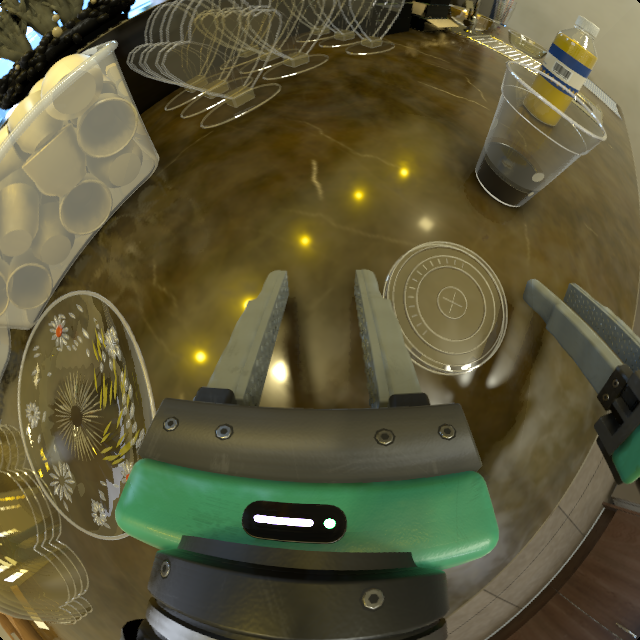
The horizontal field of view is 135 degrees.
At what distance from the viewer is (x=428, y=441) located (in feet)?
0.17

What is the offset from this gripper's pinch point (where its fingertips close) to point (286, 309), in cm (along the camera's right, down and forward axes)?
(-2.4, 1.6, 1.6)

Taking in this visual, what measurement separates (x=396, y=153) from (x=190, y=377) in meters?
0.26

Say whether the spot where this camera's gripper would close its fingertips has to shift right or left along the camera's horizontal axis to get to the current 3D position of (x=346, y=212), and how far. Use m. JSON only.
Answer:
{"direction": "right", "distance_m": 0.020}

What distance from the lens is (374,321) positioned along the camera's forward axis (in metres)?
0.11

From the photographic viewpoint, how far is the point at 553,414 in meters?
0.15

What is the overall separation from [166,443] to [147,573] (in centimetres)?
24.6

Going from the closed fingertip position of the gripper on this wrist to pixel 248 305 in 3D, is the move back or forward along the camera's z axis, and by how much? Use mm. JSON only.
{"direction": "back", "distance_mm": 40}

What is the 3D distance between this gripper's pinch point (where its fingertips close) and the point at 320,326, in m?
0.03

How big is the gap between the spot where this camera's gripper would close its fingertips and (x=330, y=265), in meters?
0.03

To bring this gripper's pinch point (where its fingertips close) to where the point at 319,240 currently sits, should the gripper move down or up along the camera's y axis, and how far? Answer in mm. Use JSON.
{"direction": "up", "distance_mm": 35}

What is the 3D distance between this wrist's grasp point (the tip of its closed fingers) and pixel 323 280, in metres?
0.02

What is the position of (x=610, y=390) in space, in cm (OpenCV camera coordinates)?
(14.2, 3.4, 7.4)

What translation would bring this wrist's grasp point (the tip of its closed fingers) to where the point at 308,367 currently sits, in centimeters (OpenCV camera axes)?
(-0.8, 5.4, 0.6)

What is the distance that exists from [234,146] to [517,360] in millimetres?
319

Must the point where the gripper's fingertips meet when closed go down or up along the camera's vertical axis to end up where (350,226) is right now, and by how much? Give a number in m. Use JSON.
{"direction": "up", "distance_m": 0.047}

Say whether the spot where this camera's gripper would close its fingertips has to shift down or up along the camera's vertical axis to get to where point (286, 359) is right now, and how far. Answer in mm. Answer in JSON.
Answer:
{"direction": "down", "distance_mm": 49}

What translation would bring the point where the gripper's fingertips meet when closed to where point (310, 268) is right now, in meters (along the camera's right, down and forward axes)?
(-0.008, -0.013, 0.022)

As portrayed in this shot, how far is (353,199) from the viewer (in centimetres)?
20.2

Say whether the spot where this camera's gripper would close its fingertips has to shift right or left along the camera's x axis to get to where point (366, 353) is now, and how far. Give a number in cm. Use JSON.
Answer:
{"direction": "right", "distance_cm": 1.8}
